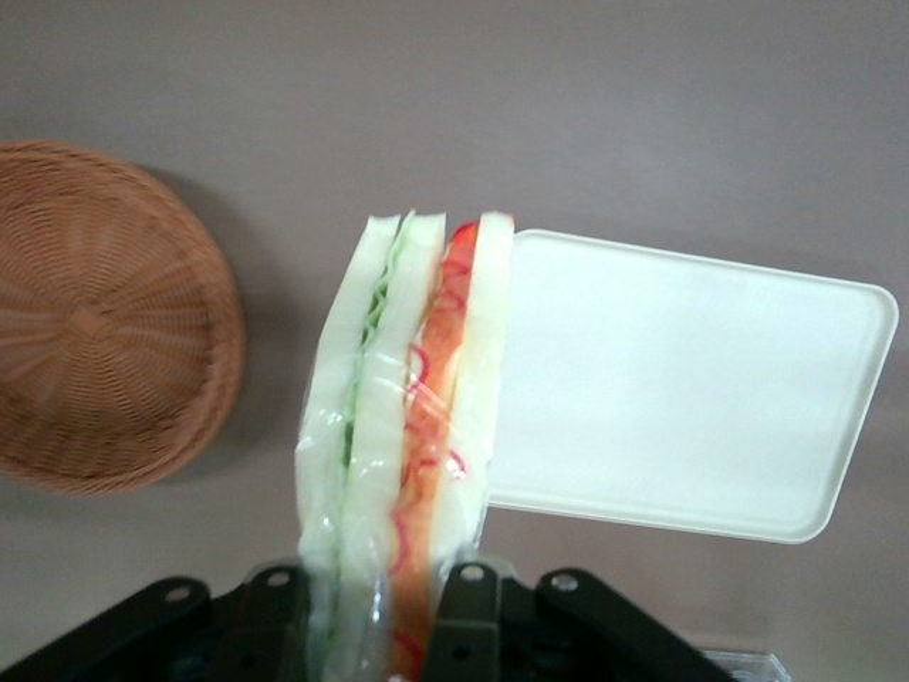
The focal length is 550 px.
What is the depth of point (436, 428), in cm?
13.6
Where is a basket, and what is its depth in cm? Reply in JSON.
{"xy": [124, 340], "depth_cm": 49.0}
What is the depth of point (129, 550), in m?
0.551
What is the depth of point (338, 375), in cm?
14.4
